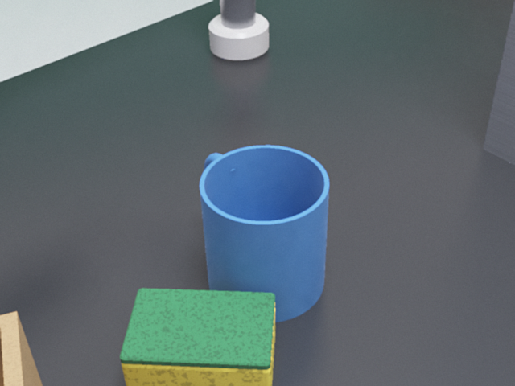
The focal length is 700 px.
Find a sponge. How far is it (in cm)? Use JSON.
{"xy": [199, 338], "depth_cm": 44.8}
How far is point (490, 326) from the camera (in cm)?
49.8
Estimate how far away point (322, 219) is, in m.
0.47
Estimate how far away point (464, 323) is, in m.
0.50
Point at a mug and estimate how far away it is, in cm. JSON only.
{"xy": [266, 245], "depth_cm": 45.8}
